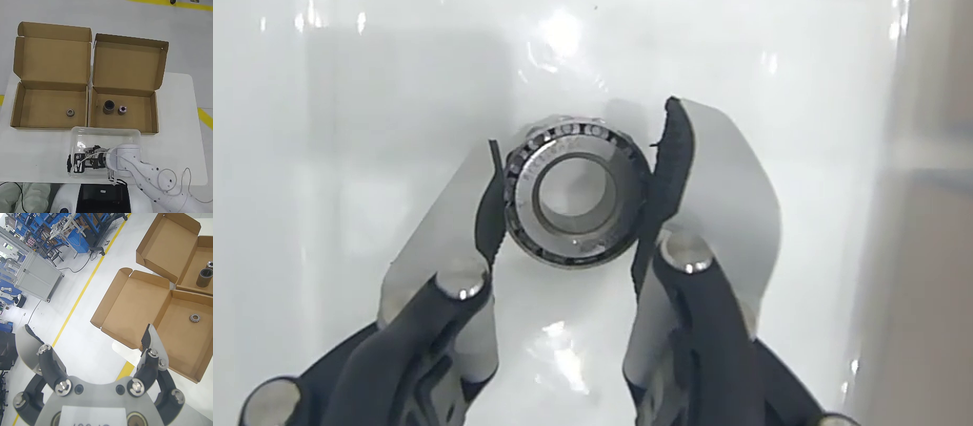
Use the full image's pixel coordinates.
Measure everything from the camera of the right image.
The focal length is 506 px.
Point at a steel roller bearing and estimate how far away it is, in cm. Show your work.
Pixel: (575, 201)
Edges: (577, 118), (577, 266)
Size in pixels = 266 - 118 = 148 px
Physical size: about 3.7 cm
Depth = focal length * physical size / size in pixels = 506 * 3.7 / 148 = 12.7 cm
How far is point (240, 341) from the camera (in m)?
0.142
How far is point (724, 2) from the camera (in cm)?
13.7
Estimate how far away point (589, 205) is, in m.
0.132
